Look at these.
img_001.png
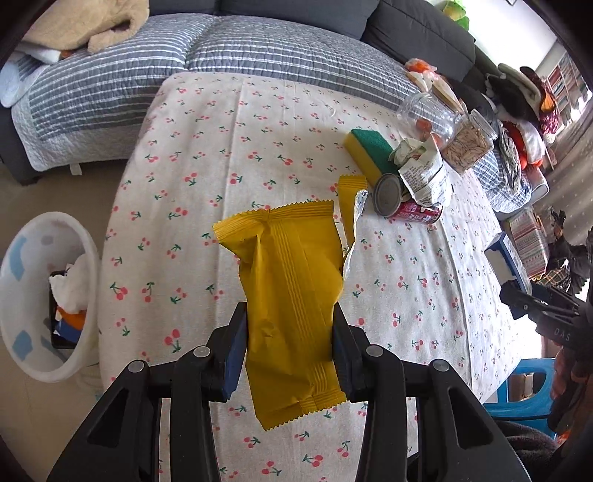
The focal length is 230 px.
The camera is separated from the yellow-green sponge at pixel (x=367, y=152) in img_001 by 25.1 centimeters.
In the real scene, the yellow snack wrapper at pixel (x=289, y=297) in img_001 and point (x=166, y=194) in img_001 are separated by 16.1 centimeters, point to point.
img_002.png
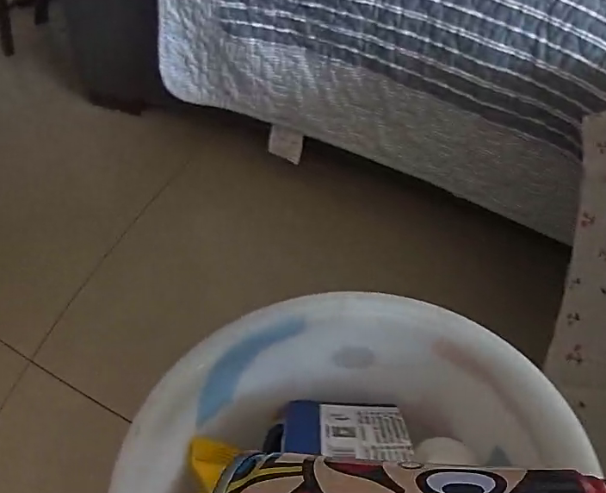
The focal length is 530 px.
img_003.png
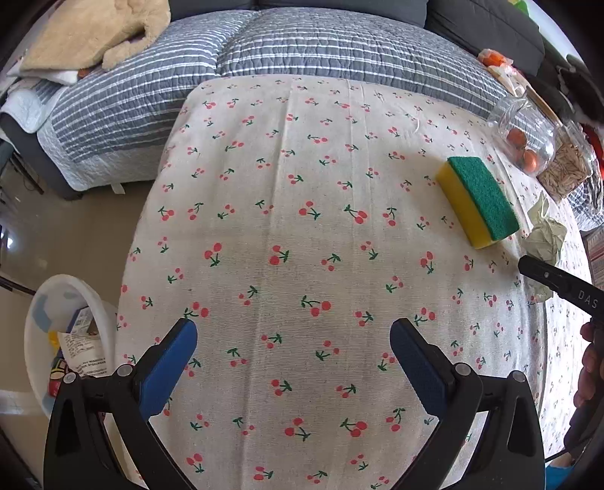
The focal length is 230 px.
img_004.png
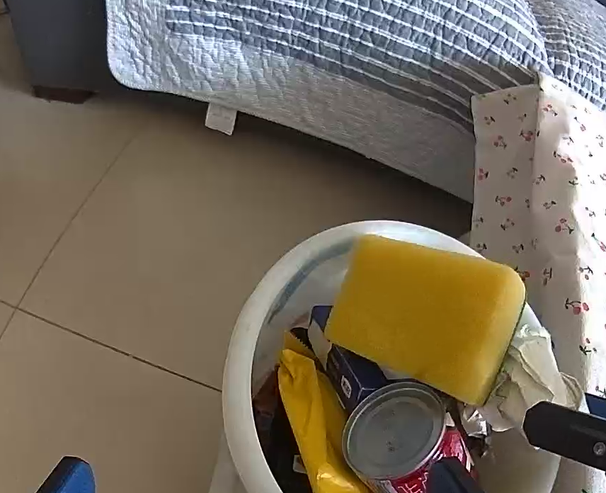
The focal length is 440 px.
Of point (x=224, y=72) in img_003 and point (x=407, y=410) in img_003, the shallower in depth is point (x=407, y=410) in img_003.
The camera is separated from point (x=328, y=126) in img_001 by 29.3 centimeters.
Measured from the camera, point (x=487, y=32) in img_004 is 39.2 centimeters away.
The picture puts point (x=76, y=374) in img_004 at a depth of 42.2 centimeters.
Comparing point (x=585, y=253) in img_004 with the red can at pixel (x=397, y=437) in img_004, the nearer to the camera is the red can at pixel (x=397, y=437) in img_004.
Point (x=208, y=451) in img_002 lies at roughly 19.9 centimeters from the camera.
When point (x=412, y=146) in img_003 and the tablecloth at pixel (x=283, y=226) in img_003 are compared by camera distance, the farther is point (x=412, y=146) in img_003.
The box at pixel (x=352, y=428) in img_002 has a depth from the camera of 21.5 centimeters.
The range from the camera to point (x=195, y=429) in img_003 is 10.4 centimeters.
